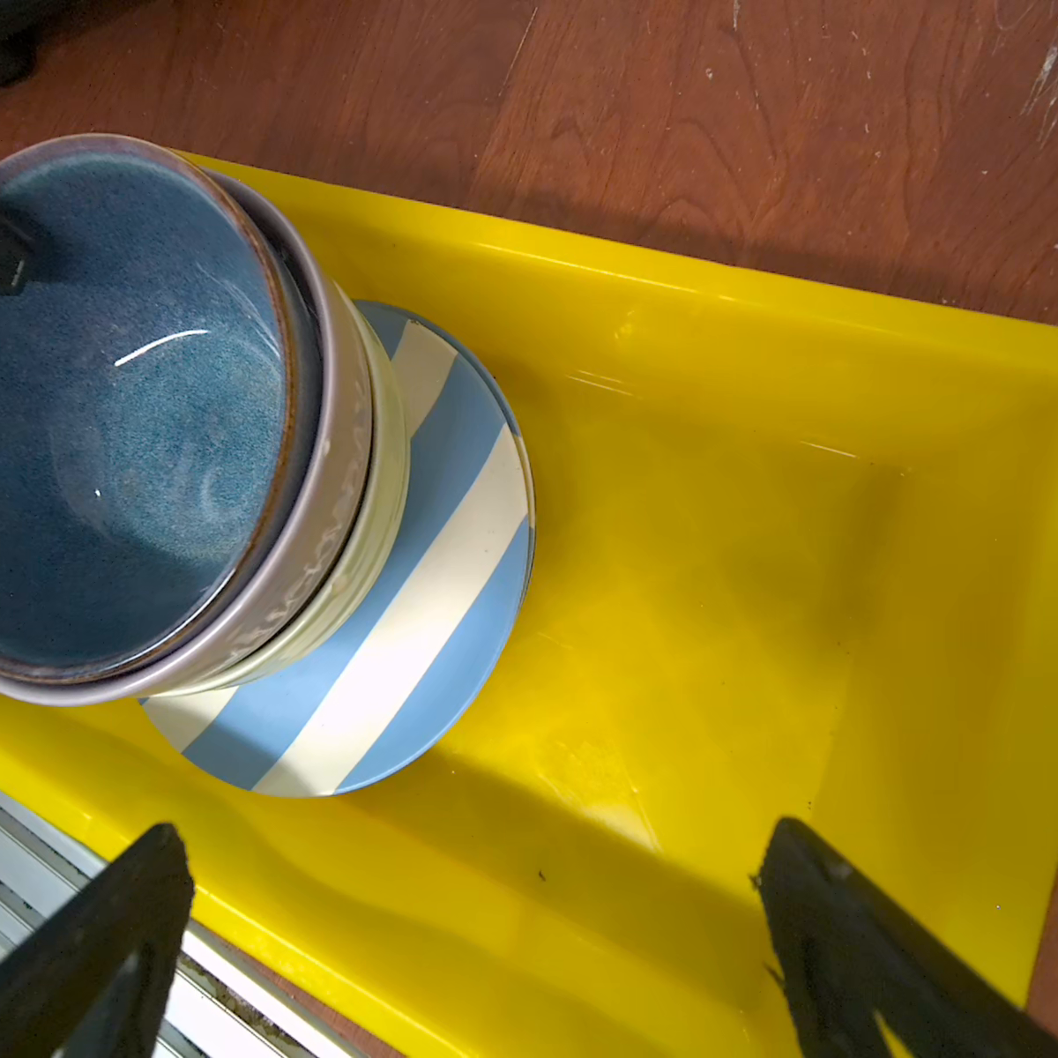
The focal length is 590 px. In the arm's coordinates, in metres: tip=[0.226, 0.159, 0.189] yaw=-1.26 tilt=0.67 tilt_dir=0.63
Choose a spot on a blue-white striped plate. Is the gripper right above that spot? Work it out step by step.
Blue-white striped plate: pixel (309, 733)
Where the gripper would land: (563, 705)
Offset right in the image ≈ -0.101 m
Offset up in the image ≈ -0.008 m
Image right, in the arm's axes = (cos(yaw), sin(yaw)) = (cos(-1.26), sin(-1.26)) = (0.306, -0.952)
Image up, in the arm's axes = (-sin(yaw), cos(yaw)) = (0.952, 0.306)
Move = offset right · image right + offset up · image up = -0.101 · (0.306, -0.952) + (-0.008) · (0.952, 0.306) = (-0.039, 0.094) m
New position = tip + move = (0.226, 0.159) + (-0.039, 0.094) = (0.187, 0.253) m
Length of the move = √((-0.039)² + 0.094²) = 0.102 m
Lined up (within 0.02 m)? 0.102 ≥ 0.02, so no
